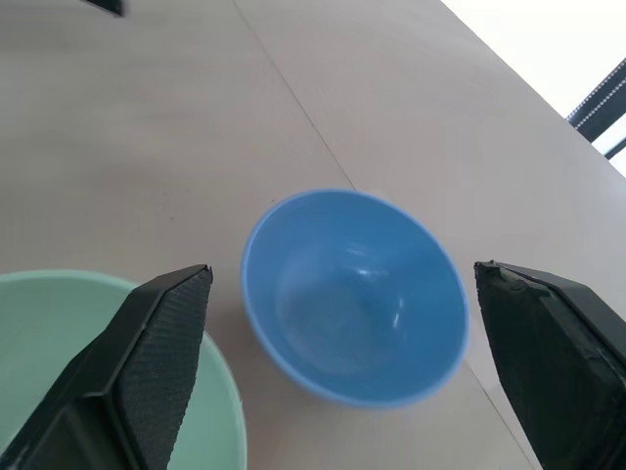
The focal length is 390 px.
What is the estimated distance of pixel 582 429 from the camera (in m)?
0.062

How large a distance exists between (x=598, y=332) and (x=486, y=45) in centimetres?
69.8

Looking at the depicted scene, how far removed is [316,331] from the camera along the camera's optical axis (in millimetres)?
235

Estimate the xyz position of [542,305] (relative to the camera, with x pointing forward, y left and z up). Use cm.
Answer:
(7.2, -4.4, -1.3)

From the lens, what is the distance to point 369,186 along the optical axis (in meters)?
0.336

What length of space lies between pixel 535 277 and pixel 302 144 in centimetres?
27.9

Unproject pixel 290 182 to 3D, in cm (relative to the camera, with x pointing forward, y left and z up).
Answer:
(31.0, 1.4, 4.2)

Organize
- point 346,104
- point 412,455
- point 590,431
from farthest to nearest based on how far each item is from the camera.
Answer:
point 346,104 → point 412,455 → point 590,431

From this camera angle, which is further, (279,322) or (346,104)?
(346,104)

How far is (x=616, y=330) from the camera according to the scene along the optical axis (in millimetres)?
64

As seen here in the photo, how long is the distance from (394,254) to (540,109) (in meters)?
0.444

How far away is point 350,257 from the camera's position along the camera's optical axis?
25.4 cm

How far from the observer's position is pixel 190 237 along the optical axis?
25.3cm

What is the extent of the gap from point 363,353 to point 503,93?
18.25 inches

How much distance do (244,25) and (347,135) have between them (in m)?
0.175

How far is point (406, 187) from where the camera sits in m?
0.349

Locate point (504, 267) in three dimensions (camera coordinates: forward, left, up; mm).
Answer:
(90, -46, -8)

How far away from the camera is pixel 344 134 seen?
14.32 inches

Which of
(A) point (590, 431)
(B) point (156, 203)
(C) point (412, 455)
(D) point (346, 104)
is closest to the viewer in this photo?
(A) point (590, 431)

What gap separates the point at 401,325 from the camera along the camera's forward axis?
25.0 centimetres

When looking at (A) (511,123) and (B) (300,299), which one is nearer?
(B) (300,299)

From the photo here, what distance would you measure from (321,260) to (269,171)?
98mm
